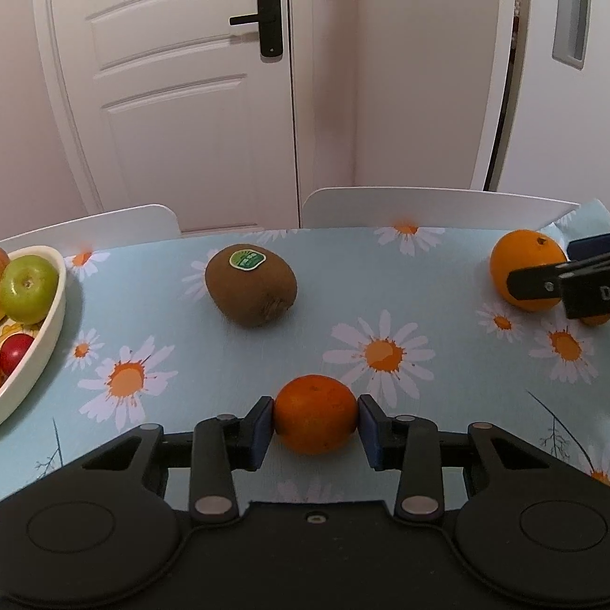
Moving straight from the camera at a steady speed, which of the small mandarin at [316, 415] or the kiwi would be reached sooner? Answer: the small mandarin
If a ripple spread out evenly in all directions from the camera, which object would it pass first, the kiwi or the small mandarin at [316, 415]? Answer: the small mandarin
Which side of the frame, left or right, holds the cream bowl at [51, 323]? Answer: left
